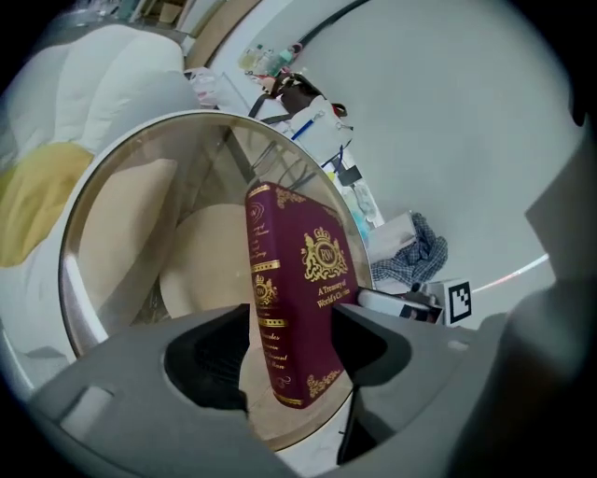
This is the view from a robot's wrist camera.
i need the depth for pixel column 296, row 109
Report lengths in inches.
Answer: 21.7 inches
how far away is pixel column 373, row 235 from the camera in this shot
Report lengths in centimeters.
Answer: 58.6 centimeters
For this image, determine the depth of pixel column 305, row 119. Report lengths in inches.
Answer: 18.0 inches
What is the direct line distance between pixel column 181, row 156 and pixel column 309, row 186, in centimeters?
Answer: 39.5 centimeters
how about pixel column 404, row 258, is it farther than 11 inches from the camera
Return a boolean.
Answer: true
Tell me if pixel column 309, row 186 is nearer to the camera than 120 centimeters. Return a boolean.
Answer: true
